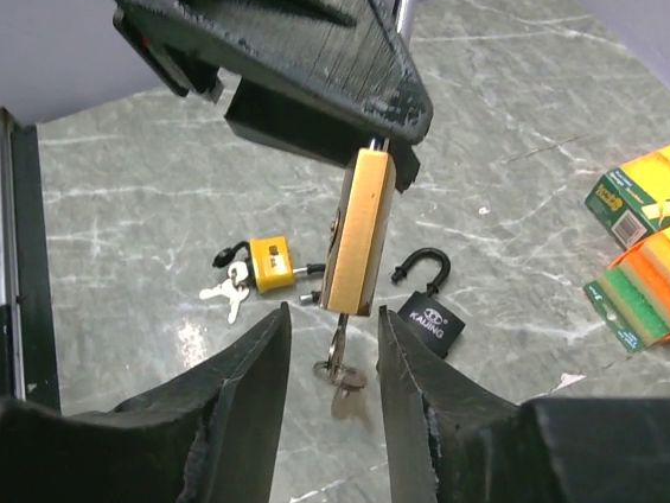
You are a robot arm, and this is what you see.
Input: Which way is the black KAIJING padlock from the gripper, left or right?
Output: Confirmed: right.
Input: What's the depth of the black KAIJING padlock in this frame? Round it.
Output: Depth: 15 inches.
